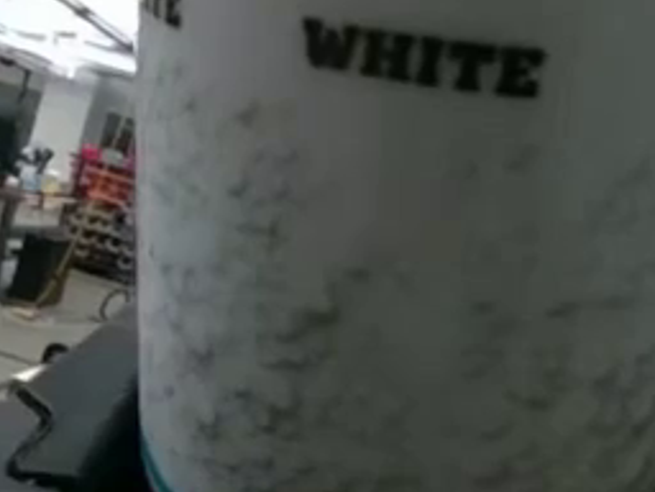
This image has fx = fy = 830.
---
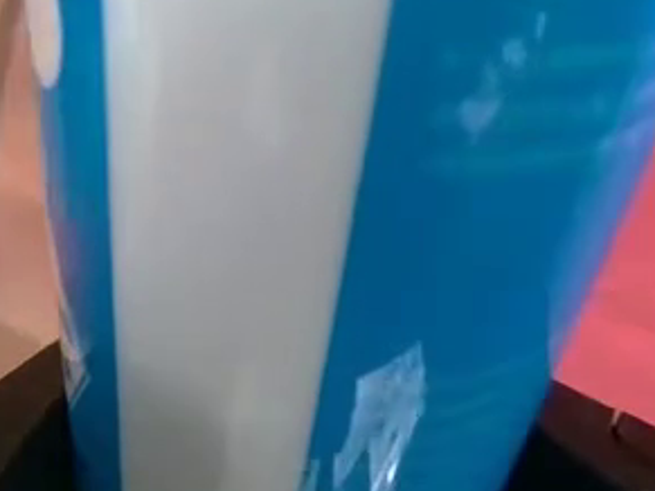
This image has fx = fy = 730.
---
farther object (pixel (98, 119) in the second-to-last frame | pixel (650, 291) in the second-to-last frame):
pixel (98, 119) in the second-to-last frame
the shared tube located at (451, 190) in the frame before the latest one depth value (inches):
2.1
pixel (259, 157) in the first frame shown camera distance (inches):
2.2
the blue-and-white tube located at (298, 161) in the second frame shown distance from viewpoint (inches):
2.0
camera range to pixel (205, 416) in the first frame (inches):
2.6
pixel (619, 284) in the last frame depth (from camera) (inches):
6.5
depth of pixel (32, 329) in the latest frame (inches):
8.2
